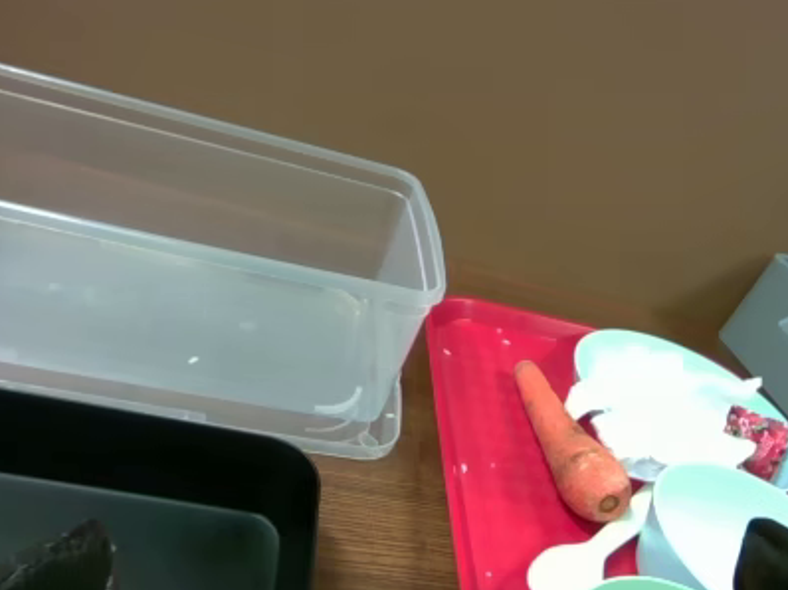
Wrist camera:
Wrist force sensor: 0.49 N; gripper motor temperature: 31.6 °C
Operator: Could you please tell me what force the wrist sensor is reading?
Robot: The wrist force sensor is reading 0.49 N.
Operator: Work out how far the red tray at (493, 501) is from the camera's viewpoint. Give it in mm. A rough figure will do. Digits only.
Robot: 359
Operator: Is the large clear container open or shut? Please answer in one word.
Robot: Open
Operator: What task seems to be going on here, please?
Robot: Clearing up a meal tray
Operator: How far does the red tray at (493, 501) sit to either side of the jaws in mm? A rough figure will do. Digits only. Positive means right.
Robot: 36
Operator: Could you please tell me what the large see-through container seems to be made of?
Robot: It seems to be made of clear plastic.
